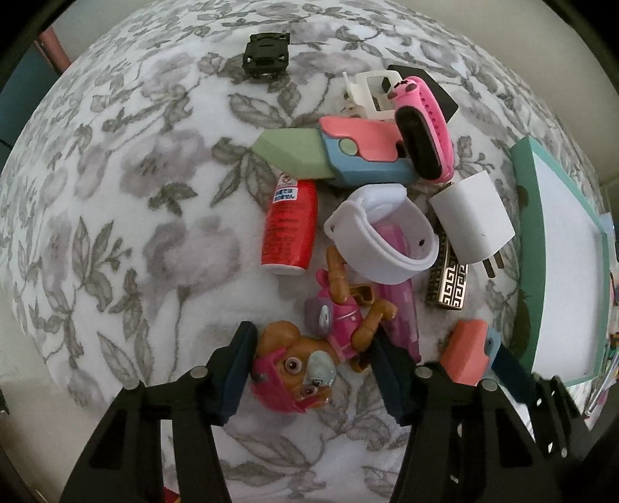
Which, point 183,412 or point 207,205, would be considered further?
point 207,205

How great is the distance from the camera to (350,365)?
12.1 cm

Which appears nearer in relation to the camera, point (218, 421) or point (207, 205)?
point (218, 421)

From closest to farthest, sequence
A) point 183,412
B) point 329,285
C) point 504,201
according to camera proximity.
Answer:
point 183,412, point 329,285, point 504,201

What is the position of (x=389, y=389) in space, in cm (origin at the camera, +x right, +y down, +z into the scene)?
(3.0, 4.6, 7.7)

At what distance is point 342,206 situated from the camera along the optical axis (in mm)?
96

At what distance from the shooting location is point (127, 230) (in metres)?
0.12

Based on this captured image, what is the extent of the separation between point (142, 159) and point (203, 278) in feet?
0.35

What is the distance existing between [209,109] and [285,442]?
230 millimetres

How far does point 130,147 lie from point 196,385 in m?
0.18

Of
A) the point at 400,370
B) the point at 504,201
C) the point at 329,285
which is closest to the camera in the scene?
the point at 400,370

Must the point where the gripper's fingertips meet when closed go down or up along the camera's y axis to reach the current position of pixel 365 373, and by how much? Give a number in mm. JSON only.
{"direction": "down", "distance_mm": 26}

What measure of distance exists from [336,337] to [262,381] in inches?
1.52

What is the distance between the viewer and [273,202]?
0.379ft

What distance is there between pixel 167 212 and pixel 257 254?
0.07 metres

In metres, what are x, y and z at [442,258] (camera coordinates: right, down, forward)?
(0.077, -0.005, 0.123)

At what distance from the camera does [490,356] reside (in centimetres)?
10.8

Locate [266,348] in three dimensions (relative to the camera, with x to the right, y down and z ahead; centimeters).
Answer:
(-1.9, 3.6, 10.1)

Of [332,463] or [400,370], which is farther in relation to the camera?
[332,463]

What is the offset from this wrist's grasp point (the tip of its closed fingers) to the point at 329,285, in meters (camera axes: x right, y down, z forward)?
(0.010, -0.026, -0.022)

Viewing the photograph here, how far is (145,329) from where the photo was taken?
0.382ft

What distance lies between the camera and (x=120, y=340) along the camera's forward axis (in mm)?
114

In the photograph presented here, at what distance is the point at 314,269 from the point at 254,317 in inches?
1.63

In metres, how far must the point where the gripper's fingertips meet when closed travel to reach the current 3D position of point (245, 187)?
0.09

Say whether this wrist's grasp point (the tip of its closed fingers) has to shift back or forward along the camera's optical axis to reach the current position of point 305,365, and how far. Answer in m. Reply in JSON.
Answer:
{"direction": "back", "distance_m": 0.035}

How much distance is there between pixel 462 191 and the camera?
0.315 feet

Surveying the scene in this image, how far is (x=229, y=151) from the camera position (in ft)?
0.44
